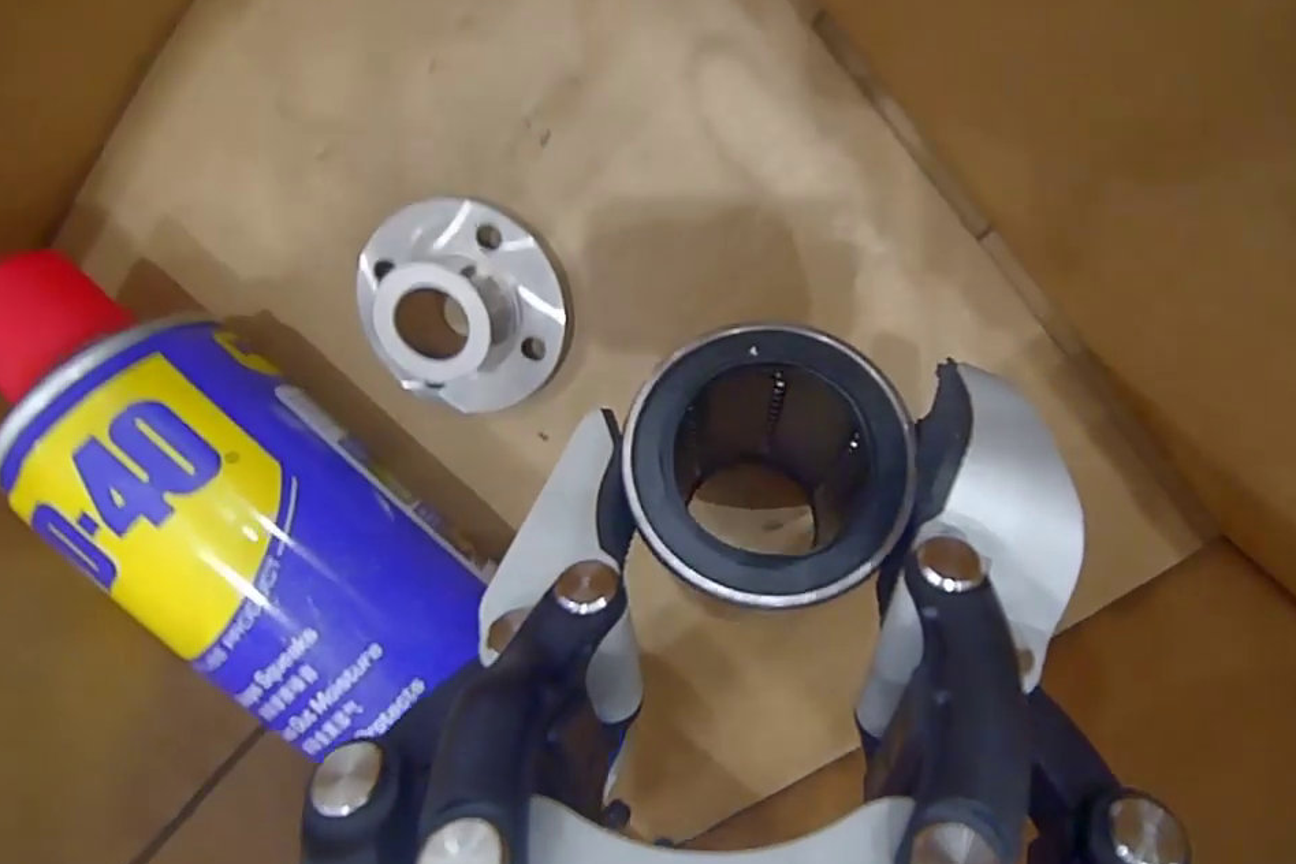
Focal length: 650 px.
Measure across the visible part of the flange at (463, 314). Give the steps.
Physical span ≈ 5.7 cm
Opposite edges: (463, 198), (463, 413)
Span in pixels = 413 - 198 = 215 px
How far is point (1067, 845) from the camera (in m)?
0.073
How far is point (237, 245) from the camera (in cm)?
17.6
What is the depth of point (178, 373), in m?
0.143
